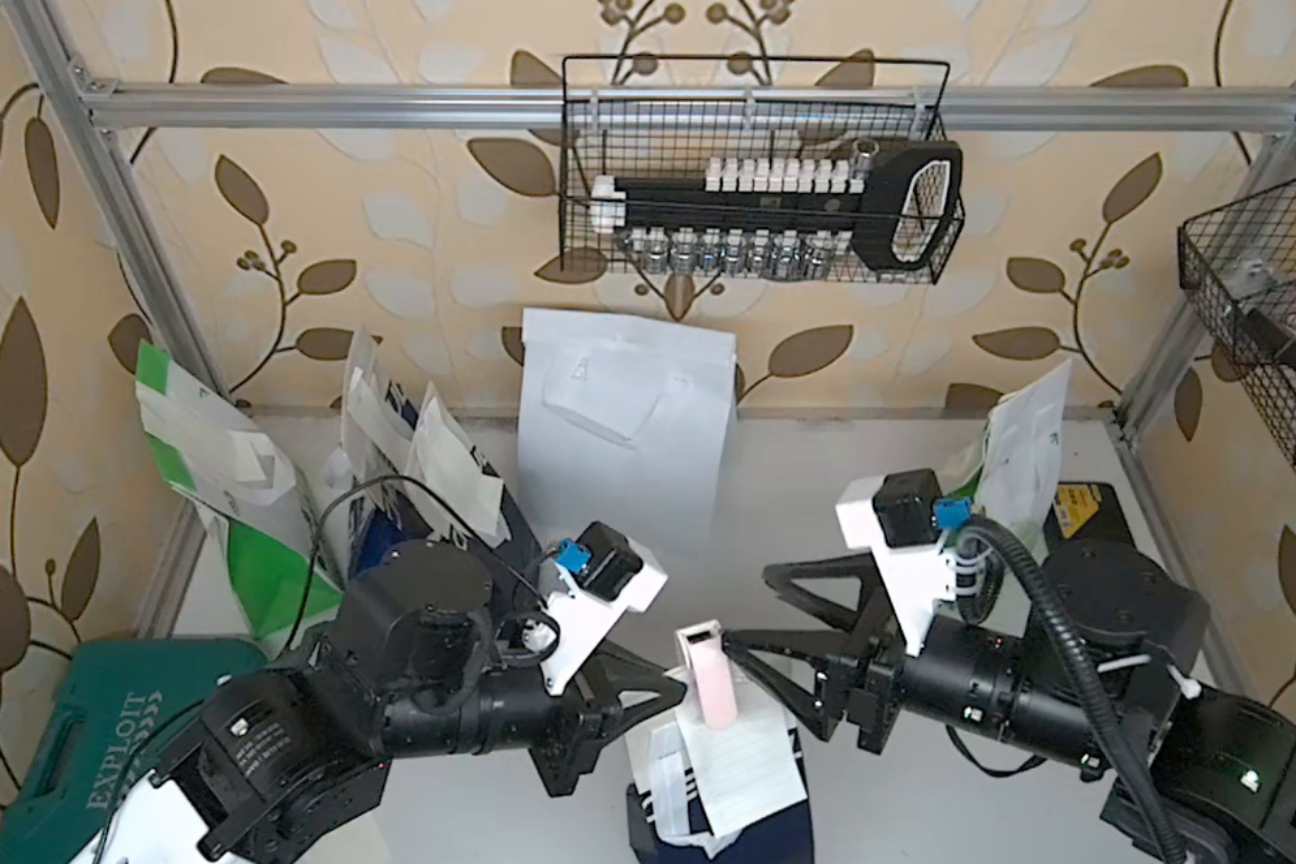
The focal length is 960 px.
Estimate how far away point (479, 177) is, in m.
1.01
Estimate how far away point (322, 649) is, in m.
0.48
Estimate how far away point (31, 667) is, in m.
0.90
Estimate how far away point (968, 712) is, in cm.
50.0
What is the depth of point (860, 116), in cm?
92.2
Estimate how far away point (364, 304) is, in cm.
113.9
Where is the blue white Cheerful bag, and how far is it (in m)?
(378, 433), 0.917 m
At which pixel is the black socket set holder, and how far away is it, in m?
(888, 202), 0.848 m
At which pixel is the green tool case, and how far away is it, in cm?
(119, 699), 92.4 cm
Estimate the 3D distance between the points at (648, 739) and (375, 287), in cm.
71.7
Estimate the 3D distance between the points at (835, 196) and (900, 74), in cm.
17.7
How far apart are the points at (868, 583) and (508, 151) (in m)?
0.65
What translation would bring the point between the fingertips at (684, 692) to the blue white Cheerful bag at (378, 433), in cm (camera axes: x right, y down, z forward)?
-27.0, -18.8, 31.3
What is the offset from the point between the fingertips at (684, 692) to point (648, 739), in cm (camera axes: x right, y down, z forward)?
-2.3, 3.2, 0.9
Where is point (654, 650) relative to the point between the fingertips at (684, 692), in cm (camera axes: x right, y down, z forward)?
-2.0, -2.9, -2.0
